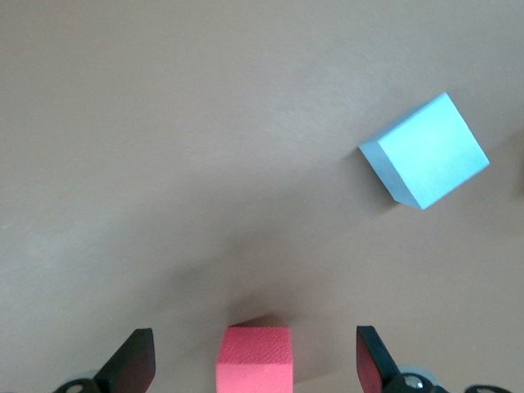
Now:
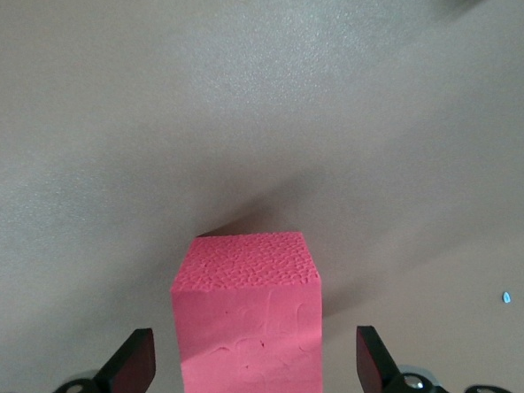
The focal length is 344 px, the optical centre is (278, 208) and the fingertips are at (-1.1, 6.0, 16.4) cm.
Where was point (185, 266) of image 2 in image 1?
[223, 348]
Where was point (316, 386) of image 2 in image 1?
out of view
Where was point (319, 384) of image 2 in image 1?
out of view
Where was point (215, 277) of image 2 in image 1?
[239, 357]
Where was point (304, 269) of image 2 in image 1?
[285, 355]
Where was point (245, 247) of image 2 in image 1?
[256, 337]
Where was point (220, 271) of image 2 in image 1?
[241, 353]
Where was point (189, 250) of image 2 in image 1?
[225, 337]
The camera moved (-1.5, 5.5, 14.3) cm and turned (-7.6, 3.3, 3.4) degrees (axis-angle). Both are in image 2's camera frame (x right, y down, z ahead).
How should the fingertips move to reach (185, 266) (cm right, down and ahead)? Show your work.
In image 1: (223, 348)
Lens distortion: small
Corrected for the turn = (223, 348) rotated by (7.6, -3.3, -3.4) degrees = (212, 302)
Shift in y = 302 - 266 = 36 px
Pixels from centre = 302 - 208 = 94 px
Depth = (focal length * move down - pixels from centre * move ahead) / shift = (344 * 5.5 - 94 * 14.3) / 36 = (1892 - 1344.2) / 36 = 547.8 / 36 = 15.2 cm
Right of the camera = (x - centre x) * depth / focal length = (185 - 278) * 15.2 / 344 = -4.1 cm
Down from the camera = (y - centre y) * depth / focal length = (266 - 208) * 15.2 / 344 = 2.6 cm
From the fingertips = (right, down, depth) - fingertips = (-4.1, 2.6, 15.2) - (-1.1, 6.0, 16.4) = (-3.0, -3.4, -1.2) cm
Between the fingers? no
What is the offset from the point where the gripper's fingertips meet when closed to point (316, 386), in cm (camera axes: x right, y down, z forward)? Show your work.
In image 1: out of view, so can't triangulate
Depth by eye ≈ 15.0 cm
Right of the camera = (x - centre x) * depth / focal length = (316 - 278) * 15.0 / 344 = 1.7 cm
Down from the camera = (y - centre y) * depth / focal length = (386 - 208) * 15.0 / 344 = 7.8 cm
From the fingertips = (right, down, depth) - fingertips = (1.7, 7.8, 15.0) - (-1.1, 6.0, 16.4) = (2.8, 1.8, -1.4) cm
Between the fingers? maybe
